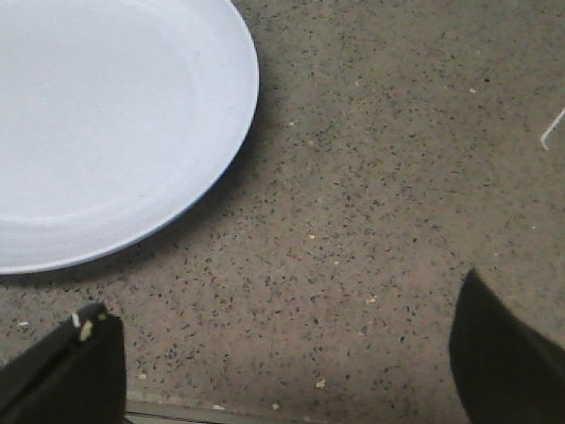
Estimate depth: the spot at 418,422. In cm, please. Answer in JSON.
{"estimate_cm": 23.7}

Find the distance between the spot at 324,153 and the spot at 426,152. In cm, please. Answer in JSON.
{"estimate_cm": 6.0}

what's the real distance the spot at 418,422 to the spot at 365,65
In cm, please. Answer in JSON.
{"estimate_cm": 21.2}

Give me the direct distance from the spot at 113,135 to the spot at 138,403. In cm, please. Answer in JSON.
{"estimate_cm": 14.3}

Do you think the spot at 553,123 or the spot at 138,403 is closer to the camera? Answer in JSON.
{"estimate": "spot at 138,403"}

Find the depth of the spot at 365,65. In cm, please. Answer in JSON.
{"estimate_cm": 33.6}

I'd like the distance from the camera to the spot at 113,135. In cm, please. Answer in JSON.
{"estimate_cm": 29.1}

